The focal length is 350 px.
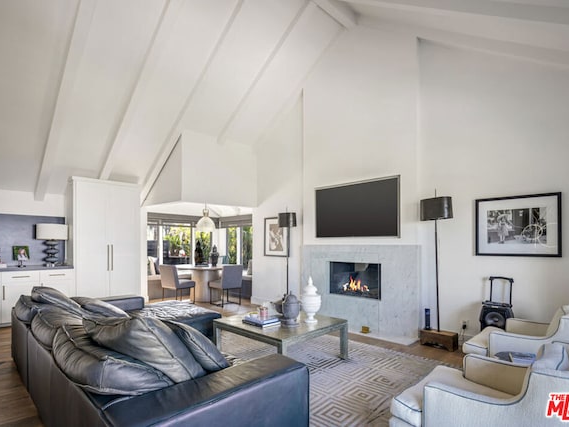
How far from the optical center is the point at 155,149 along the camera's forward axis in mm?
6160

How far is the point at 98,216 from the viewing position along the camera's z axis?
239 inches

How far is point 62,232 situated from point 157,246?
3.00m

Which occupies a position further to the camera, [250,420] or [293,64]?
[293,64]

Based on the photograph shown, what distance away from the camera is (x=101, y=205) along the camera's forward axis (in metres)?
6.11

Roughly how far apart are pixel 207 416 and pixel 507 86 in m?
4.56

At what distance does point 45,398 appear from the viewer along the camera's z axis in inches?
84.6

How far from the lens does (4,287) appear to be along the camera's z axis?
519 cm

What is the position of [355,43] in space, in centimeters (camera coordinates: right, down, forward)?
(108, -261, 547)

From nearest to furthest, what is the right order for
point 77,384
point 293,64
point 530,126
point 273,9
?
point 77,384
point 530,126
point 273,9
point 293,64

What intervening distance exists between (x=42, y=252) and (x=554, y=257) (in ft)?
24.4

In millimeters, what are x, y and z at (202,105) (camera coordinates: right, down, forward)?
(-1359, -1783, 5809)

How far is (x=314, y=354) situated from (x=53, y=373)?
2.74 meters

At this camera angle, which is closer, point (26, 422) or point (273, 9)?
point (26, 422)

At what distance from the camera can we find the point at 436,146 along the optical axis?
4.69 m

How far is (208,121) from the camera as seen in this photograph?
20.2 feet

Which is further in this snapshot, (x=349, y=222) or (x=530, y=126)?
(x=349, y=222)

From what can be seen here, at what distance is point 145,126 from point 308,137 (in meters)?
2.68

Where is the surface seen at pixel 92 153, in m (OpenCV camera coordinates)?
(-3.15, -0.98, 5.70)

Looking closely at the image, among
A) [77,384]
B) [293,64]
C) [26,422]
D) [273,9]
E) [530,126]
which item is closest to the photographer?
[77,384]

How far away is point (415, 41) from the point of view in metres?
4.80

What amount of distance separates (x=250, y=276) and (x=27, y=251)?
410 centimetres

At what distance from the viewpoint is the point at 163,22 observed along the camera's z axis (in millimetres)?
4378
